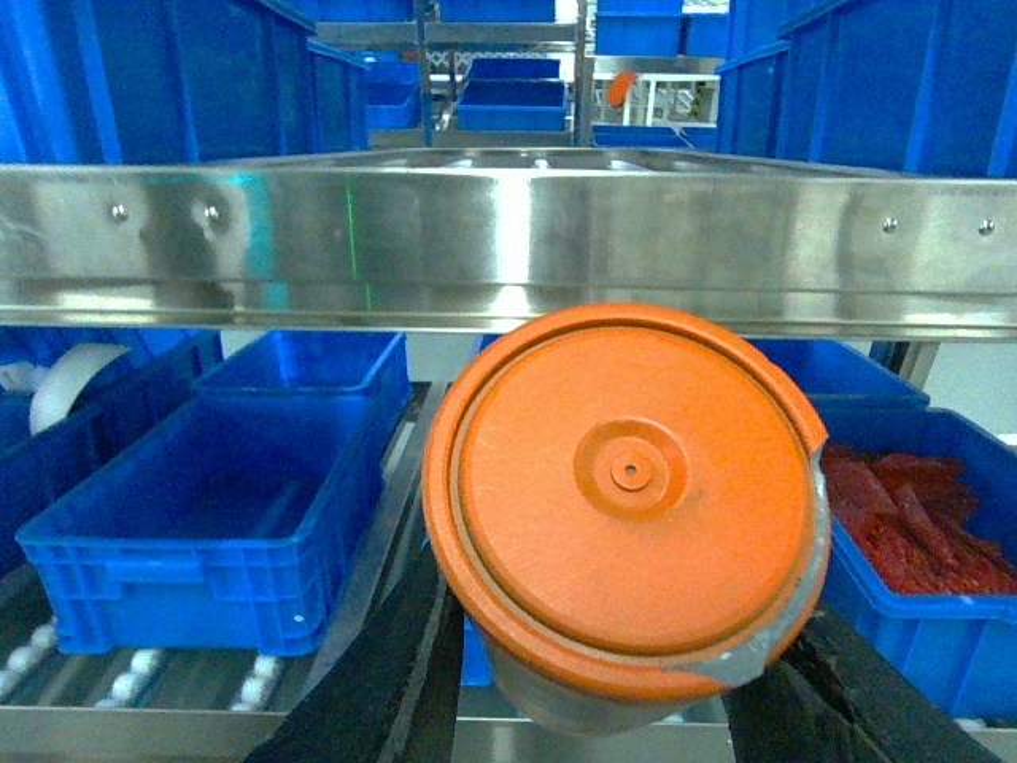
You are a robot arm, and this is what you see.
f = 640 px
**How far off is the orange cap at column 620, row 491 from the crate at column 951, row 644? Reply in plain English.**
I get 74.0 centimeters.

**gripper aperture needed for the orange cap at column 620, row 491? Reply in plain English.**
I'd put it at 4.1 centimeters.

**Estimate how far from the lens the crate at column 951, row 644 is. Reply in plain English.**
About 63.0 centimeters from the camera.

